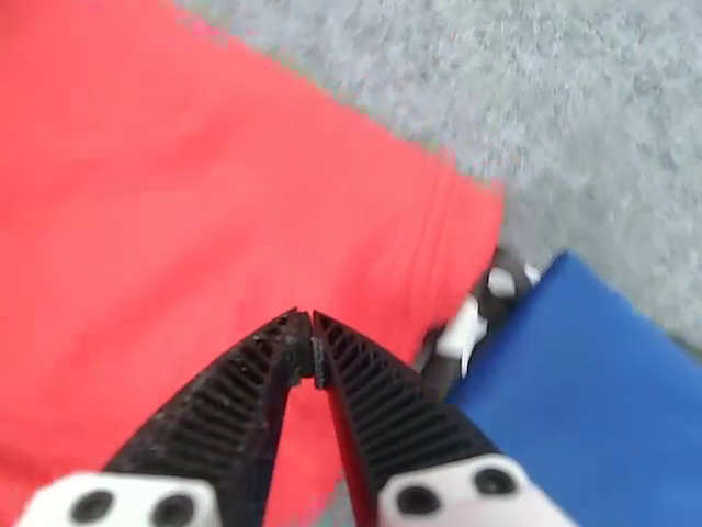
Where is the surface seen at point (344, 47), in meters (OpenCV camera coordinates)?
(0.000, -0.078, 0.186)

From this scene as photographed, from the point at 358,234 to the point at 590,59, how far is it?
0.123m

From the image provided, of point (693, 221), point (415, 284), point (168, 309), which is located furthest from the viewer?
point (693, 221)

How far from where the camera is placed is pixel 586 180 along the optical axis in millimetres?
216

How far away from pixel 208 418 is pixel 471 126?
0.510 feet

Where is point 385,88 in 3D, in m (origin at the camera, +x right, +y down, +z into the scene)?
(0.016, -0.065, 0.191)

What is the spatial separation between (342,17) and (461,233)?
0.310ft

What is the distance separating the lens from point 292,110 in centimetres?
18.3

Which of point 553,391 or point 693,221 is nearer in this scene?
point 553,391

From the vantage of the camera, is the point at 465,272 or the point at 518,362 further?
the point at 465,272

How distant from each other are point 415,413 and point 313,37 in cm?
14.3

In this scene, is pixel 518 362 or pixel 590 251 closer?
pixel 518 362

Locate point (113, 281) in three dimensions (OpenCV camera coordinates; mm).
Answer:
(-80, 8, 174)

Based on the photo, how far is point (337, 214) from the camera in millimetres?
189

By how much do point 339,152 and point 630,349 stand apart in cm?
13.0

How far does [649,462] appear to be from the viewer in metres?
0.197

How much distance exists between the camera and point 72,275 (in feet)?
0.564

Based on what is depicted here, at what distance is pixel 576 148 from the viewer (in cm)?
21.3

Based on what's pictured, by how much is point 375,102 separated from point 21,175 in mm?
126

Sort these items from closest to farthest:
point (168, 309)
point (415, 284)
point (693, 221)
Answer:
point (168, 309) < point (415, 284) < point (693, 221)

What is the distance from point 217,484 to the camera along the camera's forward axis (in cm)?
7.8

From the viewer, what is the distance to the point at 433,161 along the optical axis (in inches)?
7.82

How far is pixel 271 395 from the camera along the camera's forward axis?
10.3 centimetres
